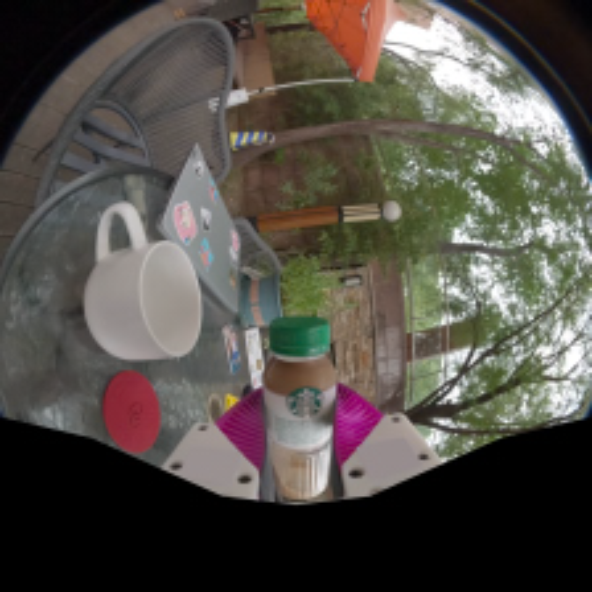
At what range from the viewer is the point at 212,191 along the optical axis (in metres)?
0.415

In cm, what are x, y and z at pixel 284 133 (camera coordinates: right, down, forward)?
(-17.1, -229.5, 270.3)

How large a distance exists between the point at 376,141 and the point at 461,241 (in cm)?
190.5

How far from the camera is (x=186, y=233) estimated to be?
30.3 cm

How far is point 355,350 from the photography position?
3.334m

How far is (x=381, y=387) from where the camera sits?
3402 mm

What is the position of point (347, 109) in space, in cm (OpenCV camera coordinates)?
(76.2, -274.5, 252.5)

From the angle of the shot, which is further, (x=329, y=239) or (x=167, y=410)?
(x=329, y=239)

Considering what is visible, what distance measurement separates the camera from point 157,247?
5.47 inches

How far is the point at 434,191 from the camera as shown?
2.600m

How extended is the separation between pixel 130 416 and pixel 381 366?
12.033 ft

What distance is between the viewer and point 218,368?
1.322 ft

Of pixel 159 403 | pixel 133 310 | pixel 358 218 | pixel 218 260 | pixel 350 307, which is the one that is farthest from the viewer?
pixel 350 307

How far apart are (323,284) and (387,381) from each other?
11.280ft

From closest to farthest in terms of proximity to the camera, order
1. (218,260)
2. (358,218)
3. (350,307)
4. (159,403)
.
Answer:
(159,403), (218,260), (358,218), (350,307)

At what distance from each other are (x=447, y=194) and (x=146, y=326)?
367.3cm

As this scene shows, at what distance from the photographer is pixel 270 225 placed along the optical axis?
8.334 ft

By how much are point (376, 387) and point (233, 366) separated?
3530 mm

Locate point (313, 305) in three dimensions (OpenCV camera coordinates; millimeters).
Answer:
(44, 27, 598)

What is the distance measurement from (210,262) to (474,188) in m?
3.946

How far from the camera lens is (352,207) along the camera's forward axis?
2.390 m

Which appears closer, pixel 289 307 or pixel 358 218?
pixel 289 307

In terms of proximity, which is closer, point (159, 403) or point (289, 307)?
point (159, 403)
